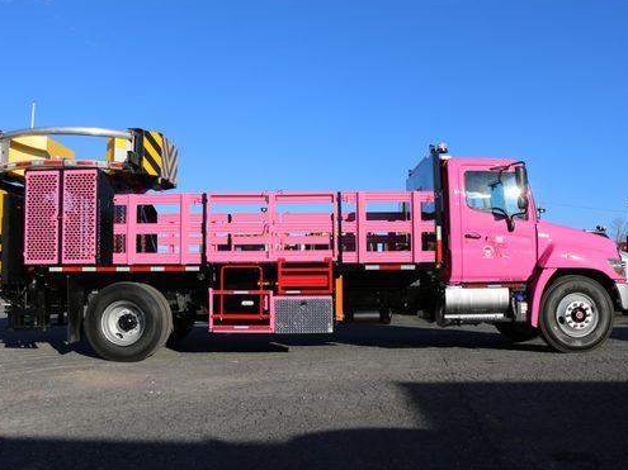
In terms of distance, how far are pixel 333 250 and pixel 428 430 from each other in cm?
443

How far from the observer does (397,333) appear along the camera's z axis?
13.5 m

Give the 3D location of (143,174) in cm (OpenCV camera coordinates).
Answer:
(-283, -101, 1084)

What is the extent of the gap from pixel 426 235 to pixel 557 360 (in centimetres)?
251

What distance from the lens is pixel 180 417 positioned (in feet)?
19.9

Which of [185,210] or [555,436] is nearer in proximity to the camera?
[555,436]

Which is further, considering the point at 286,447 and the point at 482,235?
the point at 482,235

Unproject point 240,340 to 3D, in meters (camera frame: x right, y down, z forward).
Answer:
(-1.41, 2.02, 12.55)

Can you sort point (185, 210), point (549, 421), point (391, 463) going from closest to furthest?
point (391, 463), point (549, 421), point (185, 210)

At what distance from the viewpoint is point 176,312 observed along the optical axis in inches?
400

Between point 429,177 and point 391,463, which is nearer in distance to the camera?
point 391,463

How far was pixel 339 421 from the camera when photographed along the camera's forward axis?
5.83 meters

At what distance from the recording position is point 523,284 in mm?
9972

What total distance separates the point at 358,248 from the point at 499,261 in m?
2.14

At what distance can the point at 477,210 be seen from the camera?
986 cm

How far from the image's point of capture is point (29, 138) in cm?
1045

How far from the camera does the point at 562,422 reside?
18.7 ft

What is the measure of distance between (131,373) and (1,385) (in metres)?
1.56

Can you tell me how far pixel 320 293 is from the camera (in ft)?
31.4

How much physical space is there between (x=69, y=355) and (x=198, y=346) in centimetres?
226

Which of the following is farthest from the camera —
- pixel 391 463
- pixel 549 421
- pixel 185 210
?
pixel 185 210

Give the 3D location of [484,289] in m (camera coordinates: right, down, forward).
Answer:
(2.55, 0.82, 9.88)

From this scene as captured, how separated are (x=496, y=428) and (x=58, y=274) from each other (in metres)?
6.96
